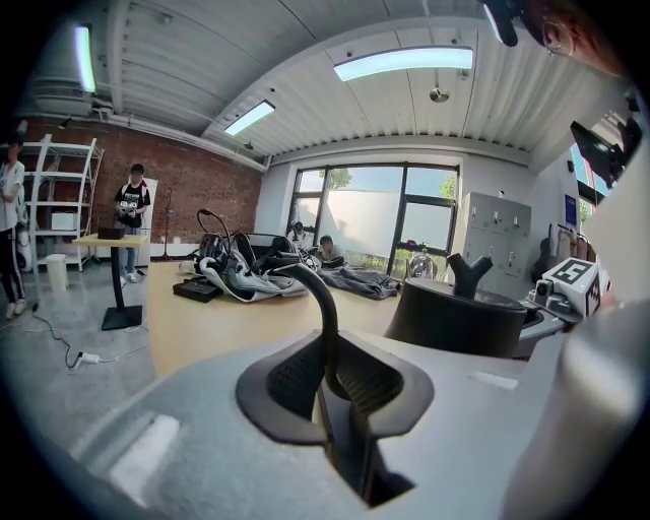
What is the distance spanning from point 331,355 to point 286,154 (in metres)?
4.153

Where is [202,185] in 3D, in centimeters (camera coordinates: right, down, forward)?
(-266.3, -155.5, 257.8)

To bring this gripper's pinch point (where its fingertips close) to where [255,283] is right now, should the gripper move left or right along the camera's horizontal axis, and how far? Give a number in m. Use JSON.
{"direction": "left", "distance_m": 0.199}

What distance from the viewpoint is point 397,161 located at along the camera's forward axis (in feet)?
7.785

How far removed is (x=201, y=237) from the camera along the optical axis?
9.303 ft

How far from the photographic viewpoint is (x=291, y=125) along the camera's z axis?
7.213 feet

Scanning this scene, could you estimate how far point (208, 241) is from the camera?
1.727 feet

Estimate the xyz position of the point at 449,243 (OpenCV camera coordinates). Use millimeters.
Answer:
(1928, -226, 2028)

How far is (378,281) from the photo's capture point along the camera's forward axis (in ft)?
2.272

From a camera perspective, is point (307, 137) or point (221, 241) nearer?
point (221, 241)

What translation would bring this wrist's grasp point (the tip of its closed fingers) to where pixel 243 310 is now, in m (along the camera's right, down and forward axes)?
(-0.204, 0.071, 0.213)

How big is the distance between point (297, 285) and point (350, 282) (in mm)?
262

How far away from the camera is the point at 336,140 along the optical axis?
2558mm

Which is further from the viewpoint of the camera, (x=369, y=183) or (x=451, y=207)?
(x=369, y=183)

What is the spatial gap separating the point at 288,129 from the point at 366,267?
3.002m

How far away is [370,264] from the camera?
109.69 inches

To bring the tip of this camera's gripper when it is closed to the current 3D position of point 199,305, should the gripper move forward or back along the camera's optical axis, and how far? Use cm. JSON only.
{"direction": "forward", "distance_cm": 17.8}

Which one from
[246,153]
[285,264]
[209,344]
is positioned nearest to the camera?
[209,344]

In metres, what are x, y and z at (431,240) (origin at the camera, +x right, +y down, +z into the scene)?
(1.716, -0.286, 2.228)

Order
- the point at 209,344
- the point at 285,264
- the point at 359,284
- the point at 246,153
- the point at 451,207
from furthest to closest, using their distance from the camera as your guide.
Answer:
the point at 246,153 > the point at 451,207 > the point at 359,284 > the point at 285,264 > the point at 209,344

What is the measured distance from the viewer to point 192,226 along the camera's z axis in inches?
103.15

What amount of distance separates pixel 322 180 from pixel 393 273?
2.479 meters

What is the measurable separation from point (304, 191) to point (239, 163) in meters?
1.798

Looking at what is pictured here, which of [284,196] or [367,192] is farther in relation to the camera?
[284,196]

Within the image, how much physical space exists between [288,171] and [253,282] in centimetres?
364.2

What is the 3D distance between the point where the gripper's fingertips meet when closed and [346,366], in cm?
2.9

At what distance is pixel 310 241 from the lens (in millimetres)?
3380
